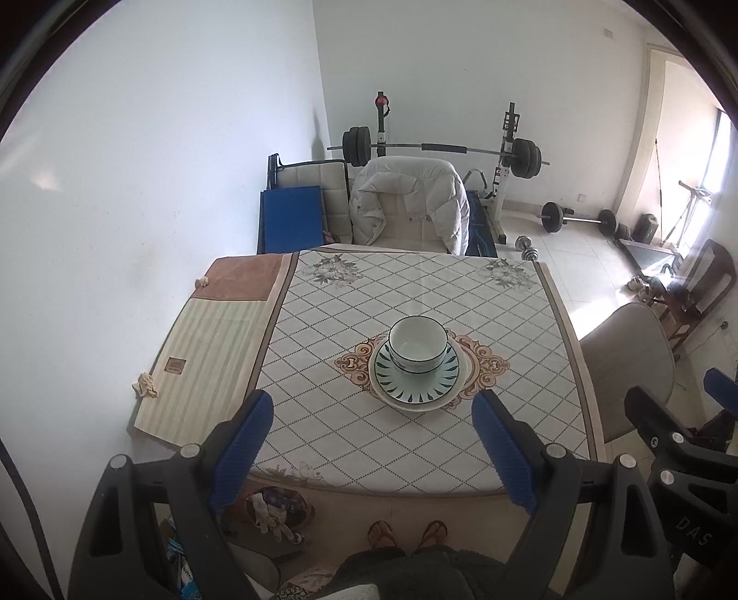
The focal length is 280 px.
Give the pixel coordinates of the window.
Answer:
(720,153)

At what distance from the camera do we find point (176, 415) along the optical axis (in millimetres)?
576

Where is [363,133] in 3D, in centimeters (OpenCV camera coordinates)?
(-6.1, -130.5, 175.0)

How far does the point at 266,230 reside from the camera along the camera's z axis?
1.284 meters

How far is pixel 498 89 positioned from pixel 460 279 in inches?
80.02

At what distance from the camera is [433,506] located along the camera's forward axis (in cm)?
45.5

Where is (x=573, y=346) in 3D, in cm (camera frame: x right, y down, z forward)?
(55.6, 9.0, 63.1)

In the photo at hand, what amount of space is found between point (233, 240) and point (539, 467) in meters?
1.253

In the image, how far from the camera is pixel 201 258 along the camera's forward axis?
2.909 ft

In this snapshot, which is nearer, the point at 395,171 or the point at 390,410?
the point at 390,410

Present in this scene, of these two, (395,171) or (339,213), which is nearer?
(395,171)

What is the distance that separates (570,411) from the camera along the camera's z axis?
0.521 meters

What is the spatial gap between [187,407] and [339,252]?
2.195 feet

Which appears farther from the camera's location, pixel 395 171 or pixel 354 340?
pixel 395 171

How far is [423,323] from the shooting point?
571mm

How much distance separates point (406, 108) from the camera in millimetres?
1875

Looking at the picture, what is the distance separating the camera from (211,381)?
25.27 inches

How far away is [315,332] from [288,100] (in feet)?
4.946
